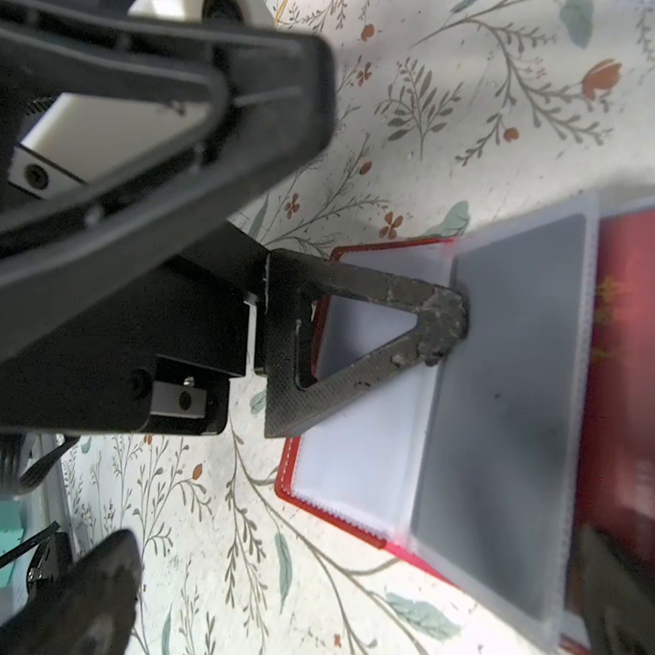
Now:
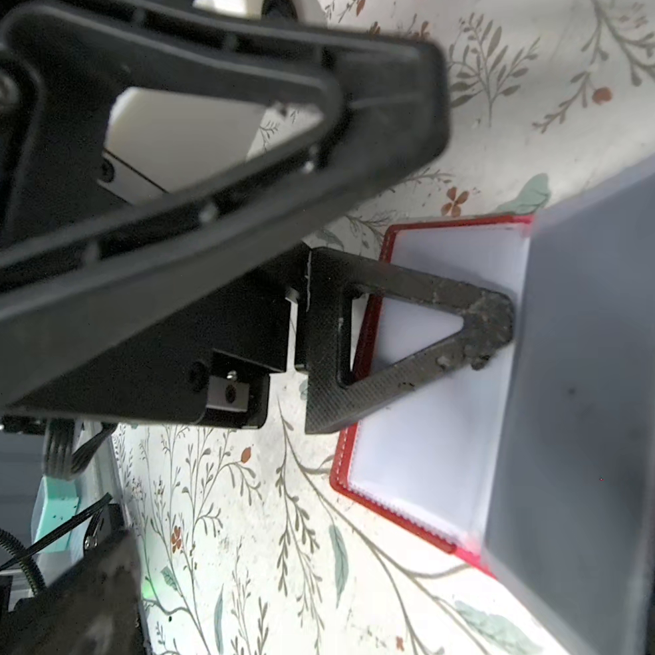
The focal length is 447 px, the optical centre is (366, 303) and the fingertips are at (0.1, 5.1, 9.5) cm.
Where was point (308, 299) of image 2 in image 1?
[267, 302]
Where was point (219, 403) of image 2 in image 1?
[170, 410]
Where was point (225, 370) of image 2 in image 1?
[179, 376]
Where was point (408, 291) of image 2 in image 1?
[364, 290]
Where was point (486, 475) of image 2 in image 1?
[412, 473]
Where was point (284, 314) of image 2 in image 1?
[242, 318]
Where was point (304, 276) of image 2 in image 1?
[262, 279]
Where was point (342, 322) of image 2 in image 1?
[300, 324]
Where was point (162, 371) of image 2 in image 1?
[102, 376]
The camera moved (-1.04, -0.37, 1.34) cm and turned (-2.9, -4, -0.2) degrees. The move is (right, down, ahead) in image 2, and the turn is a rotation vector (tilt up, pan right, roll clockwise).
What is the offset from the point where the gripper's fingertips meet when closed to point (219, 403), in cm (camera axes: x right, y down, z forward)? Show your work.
Same point in image 1: (170, 410)
Lens distortion: small
Corrected for the turn = (170, 410) rotated by (2.9, 4, 0.2) degrees = (208, 383)
Disparity in y = 383 - 403 = -20 px
Pixels from centre = 383 - 303 = 80 px
Depth = (focal length * move down - pixels from centre * move ahead) / disparity = (447 * (-0.37) - 80 * 1.34) / (-20) = (-165.39 - 107.2) / (-20) = -272.59 / (-20) = 13.6 cm
Right of the camera ≈ -4.5 cm
Down from the camera ≈ 2.8 cm
From the fingertips = (right, down, depth) - fingertips = (-4.5, 2.8, 13.6) - (0.1, 5.1, 9.5) = (-4.6, -2.3, 4.1) cm
If I closed now, would that point be between the fingertips? no
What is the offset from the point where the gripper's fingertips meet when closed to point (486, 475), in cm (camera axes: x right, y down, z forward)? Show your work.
Same point in image 1: (412, 473)
Lens distortion: small
Corrected for the turn = (412, 473) rotated by (2.9, 4, 0.2) degrees = (442, 449)
Disparity in x = 442 - 486 = -44 px
Pixels from centre = 442 - 366 = 76 px
Depth = (focal length * move right - pixels from centre * move ahead) / disparity = (447 * (-1.04) - 76 * 1.34) / (-44) = (-464.88 - 101.84) / (-44) = -566.72 / (-44) = 12.9 cm
Right of the camera ≈ 3.5 cm
Down from the camera ≈ 4.6 cm
From the fingertips = (right, down, depth) - fingertips = (3.5, 4.6, 12.9) - (0.1, 5.1, 9.5) = (3.4, -0.5, 3.4) cm
If I closed now, would that point be between the fingertips? no
